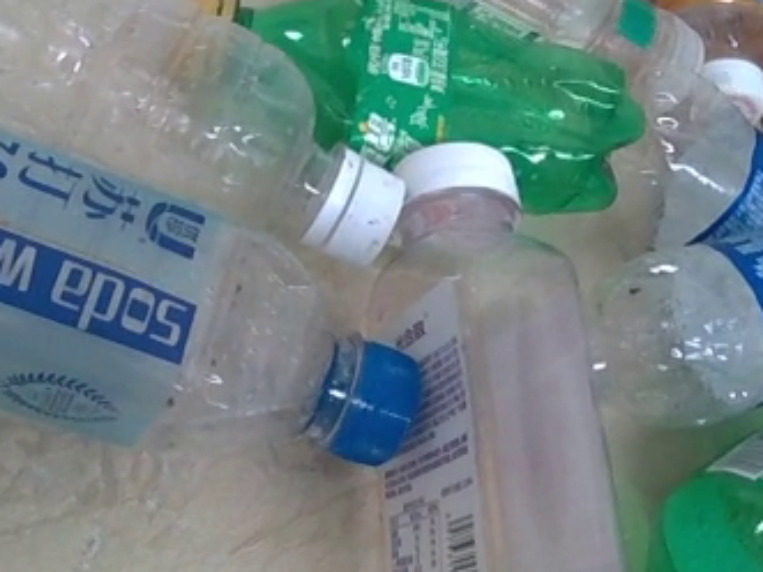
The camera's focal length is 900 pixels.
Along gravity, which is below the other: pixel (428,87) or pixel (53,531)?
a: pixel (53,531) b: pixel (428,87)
a
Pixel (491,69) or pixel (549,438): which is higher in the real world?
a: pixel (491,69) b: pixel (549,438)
b
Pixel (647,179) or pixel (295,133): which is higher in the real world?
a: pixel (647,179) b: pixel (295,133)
b
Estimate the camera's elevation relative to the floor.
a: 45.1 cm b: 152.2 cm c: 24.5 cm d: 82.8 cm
c
